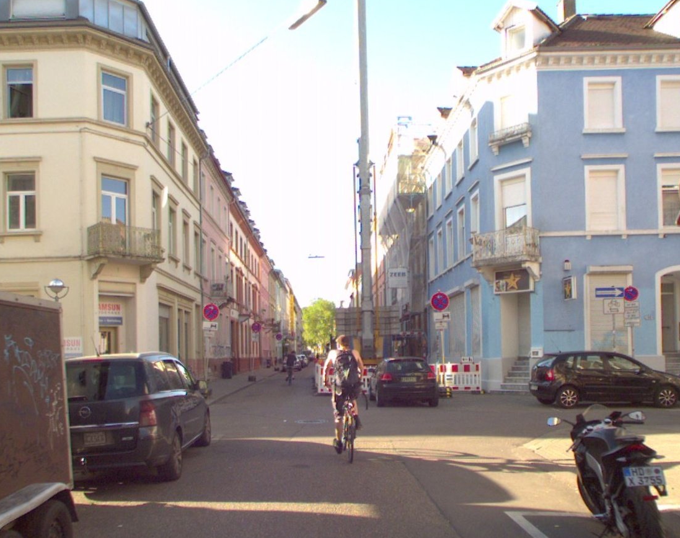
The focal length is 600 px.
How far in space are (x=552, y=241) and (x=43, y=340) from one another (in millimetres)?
18074

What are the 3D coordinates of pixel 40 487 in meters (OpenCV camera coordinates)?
(-2.04, 1.46, 3.84)

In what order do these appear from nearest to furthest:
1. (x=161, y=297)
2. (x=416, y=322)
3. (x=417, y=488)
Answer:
(x=417, y=488)
(x=161, y=297)
(x=416, y=322)

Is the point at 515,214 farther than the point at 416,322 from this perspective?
No

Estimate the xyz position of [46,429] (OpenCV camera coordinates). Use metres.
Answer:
(-2.25, 1.20, 4.38)

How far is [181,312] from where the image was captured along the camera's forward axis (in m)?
26.5

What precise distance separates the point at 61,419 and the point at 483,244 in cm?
1735

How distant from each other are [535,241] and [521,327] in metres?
3.21

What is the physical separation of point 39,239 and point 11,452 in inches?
690

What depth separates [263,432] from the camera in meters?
11.2

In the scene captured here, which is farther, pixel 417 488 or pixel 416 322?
pixel 416 322

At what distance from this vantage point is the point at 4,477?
3687mm

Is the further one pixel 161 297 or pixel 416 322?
pixel 416 322

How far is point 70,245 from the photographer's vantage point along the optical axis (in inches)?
767

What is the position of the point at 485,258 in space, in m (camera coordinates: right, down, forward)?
(4.82, -0.28, 20.50)

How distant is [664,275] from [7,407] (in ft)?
71.8

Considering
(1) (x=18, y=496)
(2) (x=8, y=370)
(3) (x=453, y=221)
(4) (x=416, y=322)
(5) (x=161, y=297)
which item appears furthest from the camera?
(4) (x=416, y=322)

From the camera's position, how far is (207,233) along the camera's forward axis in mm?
32345

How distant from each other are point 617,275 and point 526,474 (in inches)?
560

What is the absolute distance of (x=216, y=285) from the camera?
33650 millimetres

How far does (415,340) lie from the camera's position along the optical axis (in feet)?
116

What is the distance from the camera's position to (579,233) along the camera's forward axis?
20.1 meters

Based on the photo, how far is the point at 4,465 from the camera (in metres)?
3.70
